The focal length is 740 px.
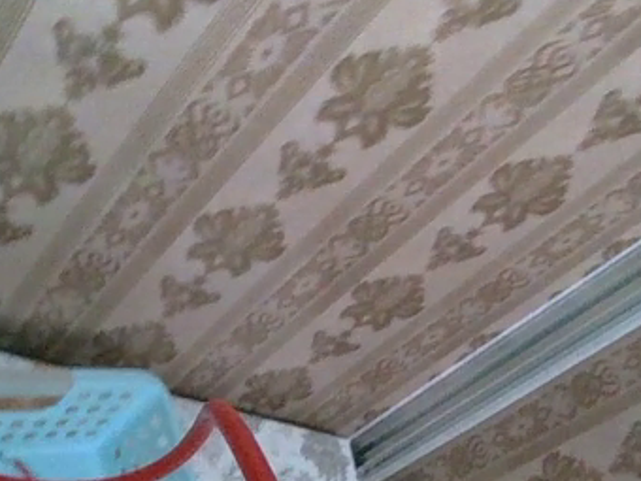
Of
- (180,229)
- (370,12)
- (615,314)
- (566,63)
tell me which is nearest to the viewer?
(370,12)

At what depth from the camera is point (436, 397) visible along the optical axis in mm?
671

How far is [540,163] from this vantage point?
1.603 ft

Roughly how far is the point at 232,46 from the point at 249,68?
1.6 centimetres

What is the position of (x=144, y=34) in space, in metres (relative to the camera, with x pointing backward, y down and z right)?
(-0.370, -0.100, -0.087)

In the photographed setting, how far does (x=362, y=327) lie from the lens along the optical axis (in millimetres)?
590

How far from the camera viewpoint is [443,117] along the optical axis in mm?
447

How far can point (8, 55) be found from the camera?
362mm

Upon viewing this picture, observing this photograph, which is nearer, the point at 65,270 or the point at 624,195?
the point at 65,270

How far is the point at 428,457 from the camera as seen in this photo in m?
0.690

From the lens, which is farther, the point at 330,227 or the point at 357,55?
the point at 330,227

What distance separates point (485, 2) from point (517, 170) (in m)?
0.130

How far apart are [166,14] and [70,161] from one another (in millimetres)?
105

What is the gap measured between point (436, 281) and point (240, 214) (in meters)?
0.172

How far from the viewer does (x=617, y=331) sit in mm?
590

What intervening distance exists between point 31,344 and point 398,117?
12.07 inches

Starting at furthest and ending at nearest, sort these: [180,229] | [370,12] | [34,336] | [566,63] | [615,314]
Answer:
1. [615,314]
2. [34,336]
3. [180,229]
4. [566,63]
5. [370,12]

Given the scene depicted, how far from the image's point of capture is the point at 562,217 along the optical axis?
1.752 ft

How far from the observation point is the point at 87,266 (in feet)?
1.566

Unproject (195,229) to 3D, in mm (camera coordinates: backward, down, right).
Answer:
(-473, -7, -81)

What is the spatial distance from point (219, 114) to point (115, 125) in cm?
5.7

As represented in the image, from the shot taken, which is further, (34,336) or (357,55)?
(34,336)

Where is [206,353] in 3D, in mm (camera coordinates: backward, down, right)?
(-576, 90, -91)
